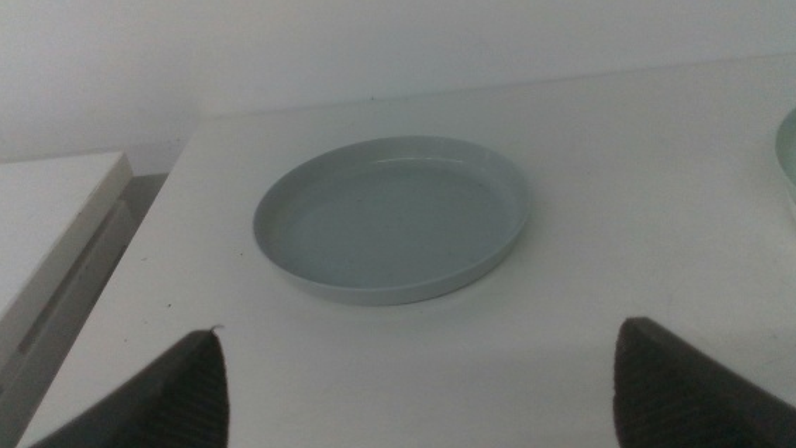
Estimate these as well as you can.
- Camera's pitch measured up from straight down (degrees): 55
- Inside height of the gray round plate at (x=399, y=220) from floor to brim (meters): 0.015
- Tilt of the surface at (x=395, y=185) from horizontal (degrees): 0
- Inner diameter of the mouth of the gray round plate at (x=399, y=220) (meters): 0.176
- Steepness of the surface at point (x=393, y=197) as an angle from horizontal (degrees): 0
